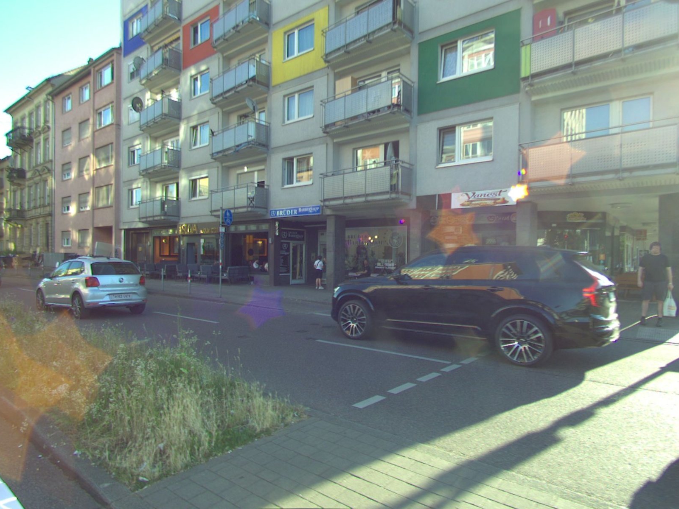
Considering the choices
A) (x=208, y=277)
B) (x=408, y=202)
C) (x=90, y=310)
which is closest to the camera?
(x=90, y=310)

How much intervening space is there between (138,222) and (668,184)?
82.7 ft

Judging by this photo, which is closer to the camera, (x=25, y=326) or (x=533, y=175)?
(x=25, y=326)

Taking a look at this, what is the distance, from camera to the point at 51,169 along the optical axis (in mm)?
36790

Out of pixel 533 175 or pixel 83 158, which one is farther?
pixel 83 158

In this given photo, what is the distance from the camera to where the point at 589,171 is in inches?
442

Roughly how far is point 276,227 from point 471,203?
29.5 feet

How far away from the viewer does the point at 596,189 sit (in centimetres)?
1191

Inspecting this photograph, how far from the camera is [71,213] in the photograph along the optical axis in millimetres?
34253

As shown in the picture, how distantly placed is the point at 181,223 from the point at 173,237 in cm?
422

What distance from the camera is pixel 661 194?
11782 millimetres

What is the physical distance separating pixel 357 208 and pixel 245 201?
220 inches

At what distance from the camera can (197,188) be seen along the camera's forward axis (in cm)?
2320

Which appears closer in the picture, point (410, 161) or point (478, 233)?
point (410, 161)

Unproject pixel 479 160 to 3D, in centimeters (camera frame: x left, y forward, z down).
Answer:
(-439, 1374, -287)

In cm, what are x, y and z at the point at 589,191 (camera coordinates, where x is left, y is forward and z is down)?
(-673, 1200, -166)

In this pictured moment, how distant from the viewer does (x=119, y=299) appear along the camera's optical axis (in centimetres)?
936

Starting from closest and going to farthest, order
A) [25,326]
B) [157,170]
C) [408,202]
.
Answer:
[25,326]
[408,202]
[157,170]

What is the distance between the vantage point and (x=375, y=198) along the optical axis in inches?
587

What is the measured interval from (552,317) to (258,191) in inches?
596

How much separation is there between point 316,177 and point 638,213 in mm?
12305

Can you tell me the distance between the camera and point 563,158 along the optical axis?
1168 cm

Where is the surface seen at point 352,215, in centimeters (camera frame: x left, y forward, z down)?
(-53, 1785, -157)
